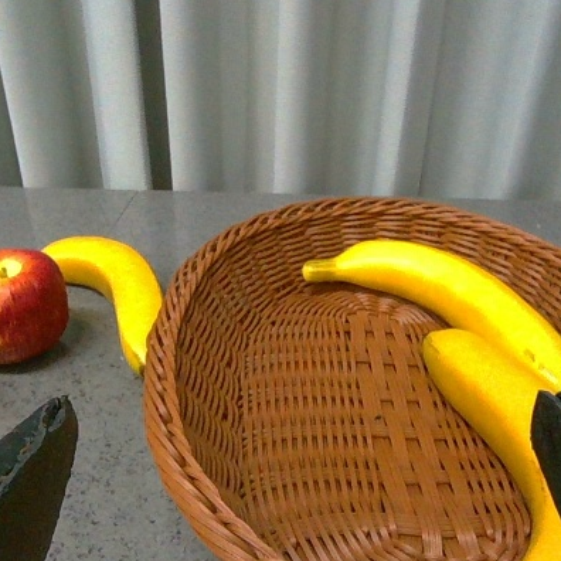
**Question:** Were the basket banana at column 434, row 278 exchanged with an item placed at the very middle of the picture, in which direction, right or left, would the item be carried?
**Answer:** Right

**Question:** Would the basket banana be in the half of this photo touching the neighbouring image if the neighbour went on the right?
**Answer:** Yes

